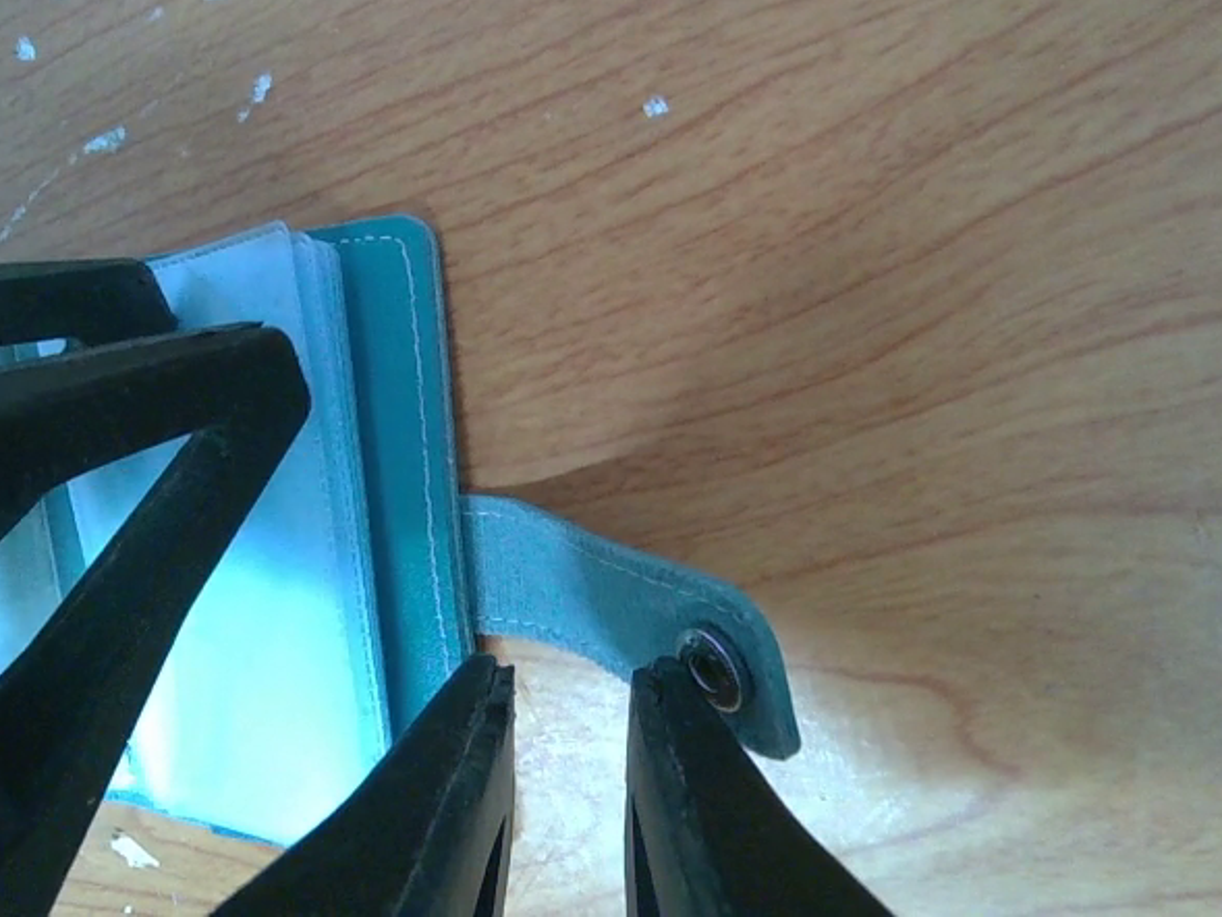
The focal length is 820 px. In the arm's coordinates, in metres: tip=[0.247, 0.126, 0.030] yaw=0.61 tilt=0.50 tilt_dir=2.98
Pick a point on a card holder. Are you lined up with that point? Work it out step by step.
Card holder: pixel (403, 440)
Where the gripper would land: (625, 638)
Error right in the picture ≈ -0.034 m
Error up in the picture ≈ 0.025 m
Picture right, in the arm's axes = (cos(yaw), sin(yaw)) = (cos(0.61), sin(0.61)) = (0.820, 0.573)
Picture up, in the arm's axes = (-sin(yaw), cos(yaw)) = (-0.573, 0.820)
Move = error right * picture right + error up * picture up = -0.034 * (0.820, 0.573) + 0.025 * (-0.573, 0.820) = (-0.042, 0.001) m
Goal = tip + move = (0.247, 0.126) + (-0.042, 0.001) = (0.205, 0.127) m
Distance to move = sqrt((-0.042)^2 + 0.001^2) = 0.042 m
Lined up (within 0.02 m)? 0.042 >= 0.02, so no
